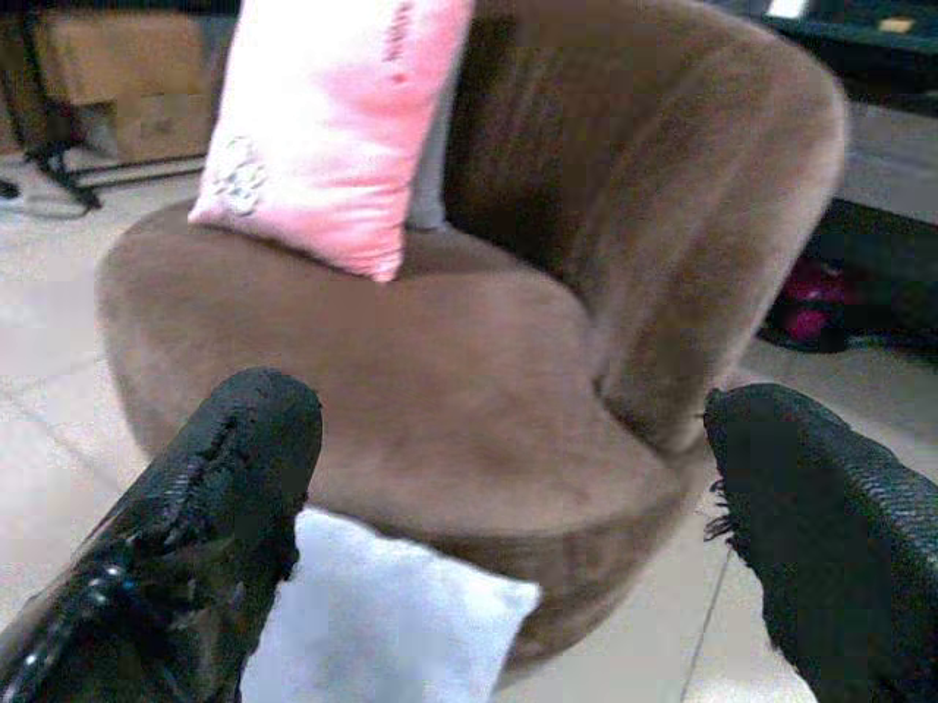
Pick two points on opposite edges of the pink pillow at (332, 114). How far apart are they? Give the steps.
True size ≈ 23.7 cm
Edges: (224, 85), (423, 140)
Apparent size = √((423 − 224)² + (140 − 85)²) = 206 px
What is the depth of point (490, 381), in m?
0.571
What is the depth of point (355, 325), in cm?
59.9
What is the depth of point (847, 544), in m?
0.068
